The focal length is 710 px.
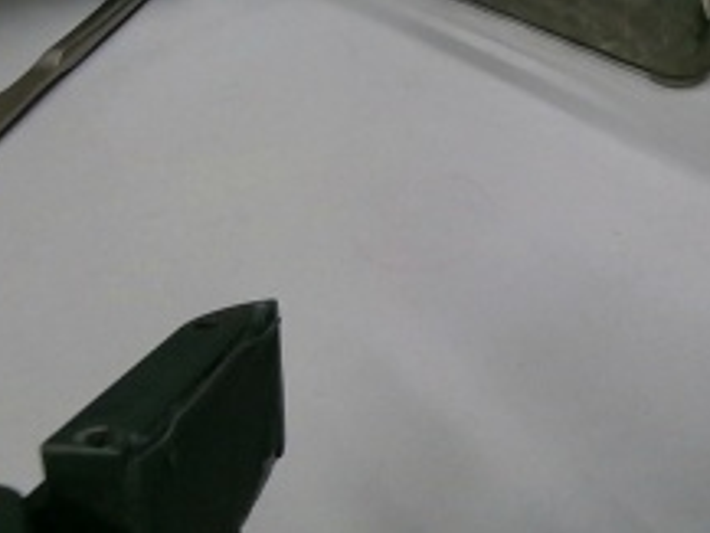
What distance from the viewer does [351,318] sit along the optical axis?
0.176 metres

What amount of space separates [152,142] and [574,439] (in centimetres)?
17.8

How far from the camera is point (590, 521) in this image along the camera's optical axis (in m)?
0.124

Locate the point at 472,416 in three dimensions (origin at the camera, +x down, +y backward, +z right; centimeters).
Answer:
(3.2, -14.7, 2.5)

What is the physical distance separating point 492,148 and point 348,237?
5.1 cm

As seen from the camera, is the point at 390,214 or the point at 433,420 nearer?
the point at 433,420

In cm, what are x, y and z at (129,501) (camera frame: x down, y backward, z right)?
(2.0, -6.5, -1.9)

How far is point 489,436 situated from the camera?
0.142m

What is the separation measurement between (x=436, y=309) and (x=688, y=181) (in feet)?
0.254

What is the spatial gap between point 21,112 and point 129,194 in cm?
8.1

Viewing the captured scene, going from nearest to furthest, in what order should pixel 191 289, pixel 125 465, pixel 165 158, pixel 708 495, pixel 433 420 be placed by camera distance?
pixel 125 465
pixel 708 495
pixel 433 420
pixel 191 289
pixel 165 158

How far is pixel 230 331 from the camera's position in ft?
0.284

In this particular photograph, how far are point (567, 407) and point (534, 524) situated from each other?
2.6cm

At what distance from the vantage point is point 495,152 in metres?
0.208

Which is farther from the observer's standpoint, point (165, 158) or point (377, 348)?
point (165, 158)

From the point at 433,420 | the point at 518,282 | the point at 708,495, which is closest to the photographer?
the point at 708,495

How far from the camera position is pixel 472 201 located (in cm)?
19.5

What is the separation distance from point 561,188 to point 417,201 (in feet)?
0.132

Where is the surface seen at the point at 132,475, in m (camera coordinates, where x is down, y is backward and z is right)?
(0.018, -0.065, -0.019)

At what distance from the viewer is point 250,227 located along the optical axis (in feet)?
0.690

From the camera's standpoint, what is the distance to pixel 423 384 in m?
0.156

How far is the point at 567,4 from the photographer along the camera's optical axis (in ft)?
0.757

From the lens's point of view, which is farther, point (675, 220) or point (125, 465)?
point (675, 220)
